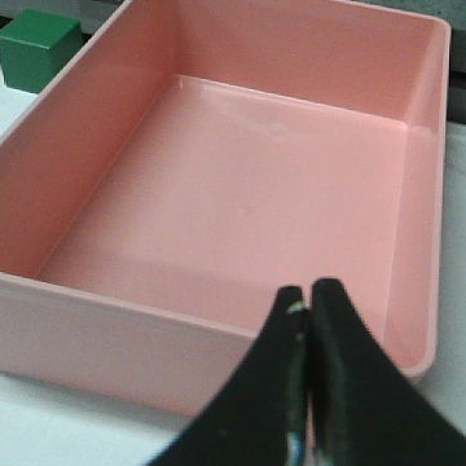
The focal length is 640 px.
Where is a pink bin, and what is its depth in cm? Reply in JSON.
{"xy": [238, 143], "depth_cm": 51.4}
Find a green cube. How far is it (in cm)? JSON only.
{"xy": [38, 43], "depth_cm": 50.7}
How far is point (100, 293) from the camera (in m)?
0.391
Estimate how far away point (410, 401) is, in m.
0.075
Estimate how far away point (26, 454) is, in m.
0.319
